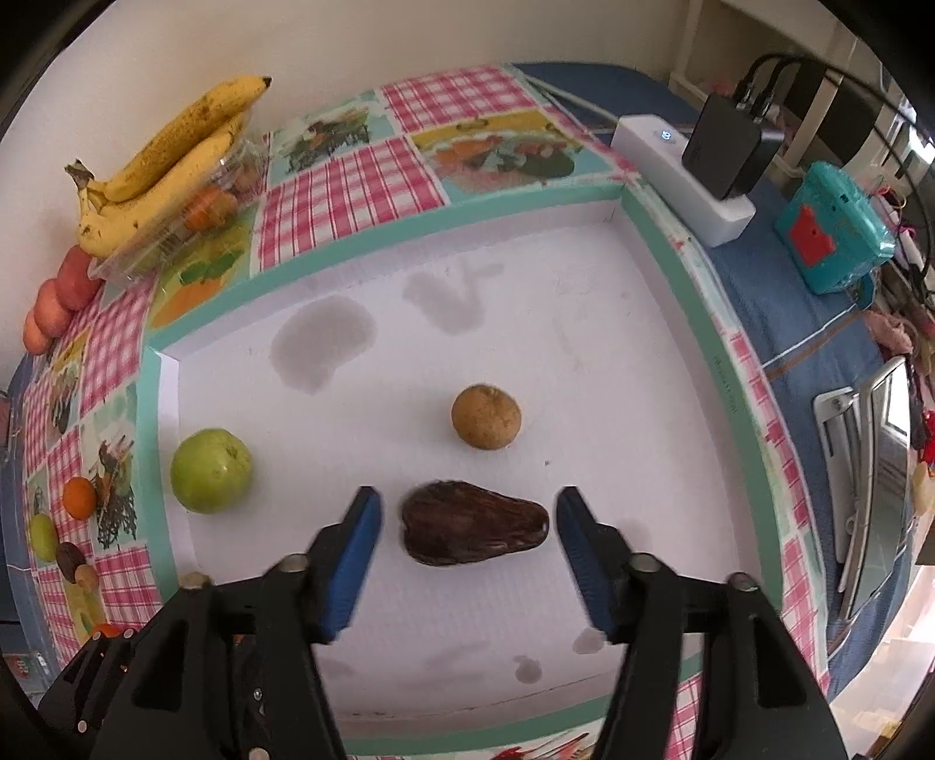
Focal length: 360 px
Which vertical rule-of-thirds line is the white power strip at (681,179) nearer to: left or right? right
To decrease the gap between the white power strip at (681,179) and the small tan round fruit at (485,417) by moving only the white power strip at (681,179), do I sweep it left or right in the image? left
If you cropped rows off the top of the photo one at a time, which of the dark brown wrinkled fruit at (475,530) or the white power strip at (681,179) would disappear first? the white power strip
